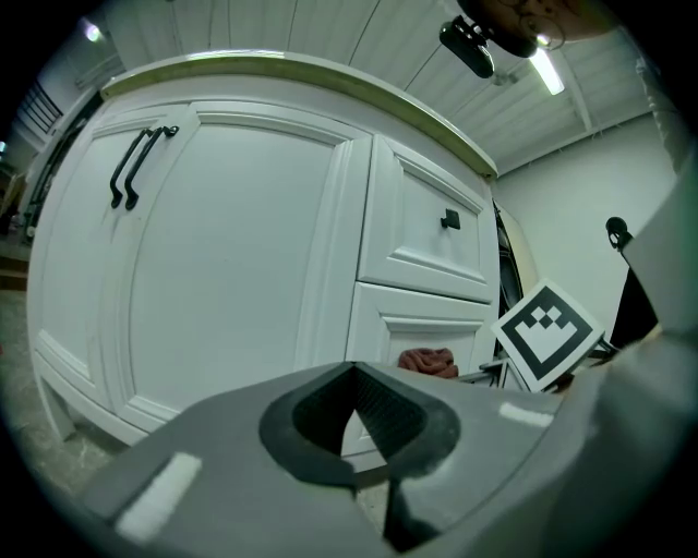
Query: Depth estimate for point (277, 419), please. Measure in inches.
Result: 1.9
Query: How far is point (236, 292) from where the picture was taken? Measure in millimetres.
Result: 137
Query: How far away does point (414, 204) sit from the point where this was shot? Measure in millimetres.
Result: 215
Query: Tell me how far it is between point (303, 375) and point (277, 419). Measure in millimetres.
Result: 39
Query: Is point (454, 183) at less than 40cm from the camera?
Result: Yes
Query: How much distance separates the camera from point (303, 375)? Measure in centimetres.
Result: 8.6
